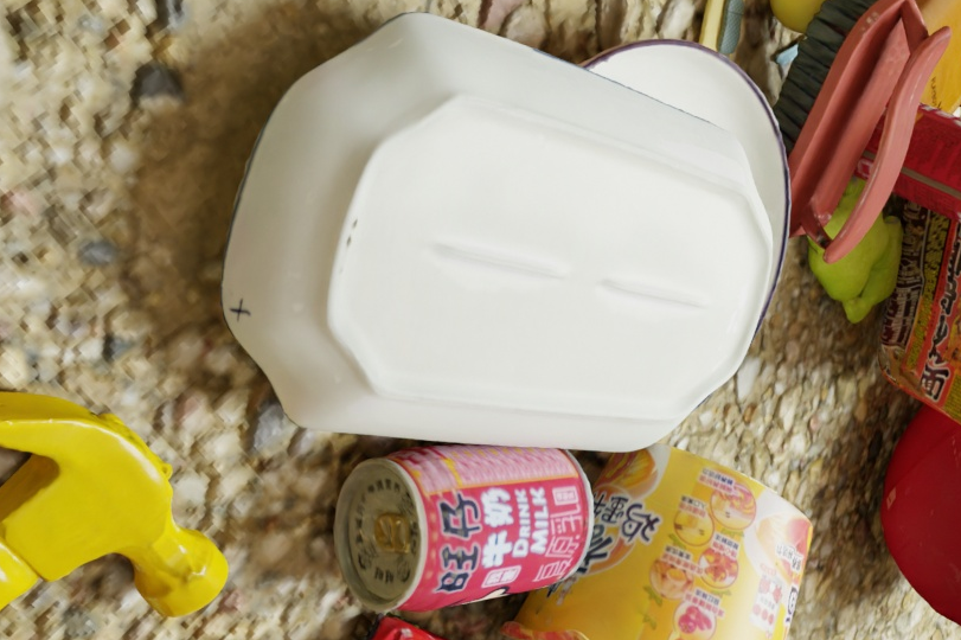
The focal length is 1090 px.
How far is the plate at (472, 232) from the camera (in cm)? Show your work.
Endpoints: (228, 232), (784, 232)
True span ≈ 22.5 cm
Apparent span = 784 - 228 = 556 px
Depth = focal length × true span / apparent span = 1090 × 22.5 / 556 = 44.1 cm
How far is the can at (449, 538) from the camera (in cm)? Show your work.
Endpoints: (334, 541), (593, 503)
True span ≈ 11.2 cm
Apparent span = √((593 - 334)² + (541 - 503)²) = 262 px
Depth = focal length × true span / apparent span = 1090 × 11.2 / 262 = 46.6 cm
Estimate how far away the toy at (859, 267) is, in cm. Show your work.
Endpoints: (854, 177), (855, 323)
True span ≈ 9.1 cm
Apparent span = √((855 - 854)² + (323 - 177)²) = 146 px
Depth = focal length × true span / apparent span = 1090 × 9.1 / 146 = 67.9 cm
